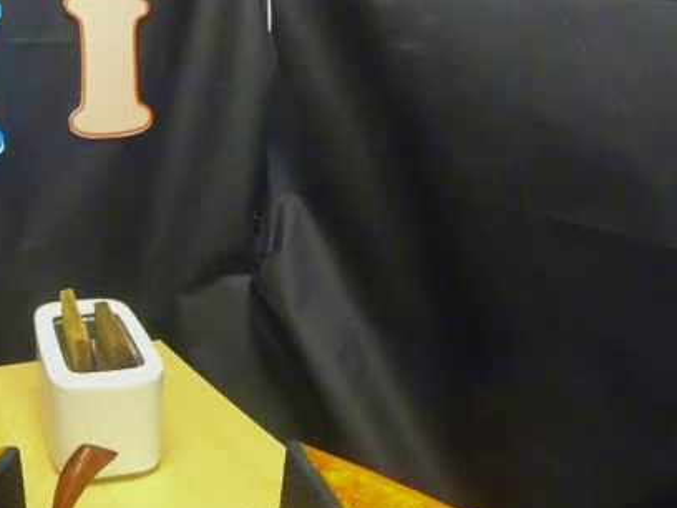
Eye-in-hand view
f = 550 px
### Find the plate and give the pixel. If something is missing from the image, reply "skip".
skip

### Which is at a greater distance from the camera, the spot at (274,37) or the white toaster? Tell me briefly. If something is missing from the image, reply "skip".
The spot at (274,37), I'd say.

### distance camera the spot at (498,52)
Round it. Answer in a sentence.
Its depth is about 77 centimeters.

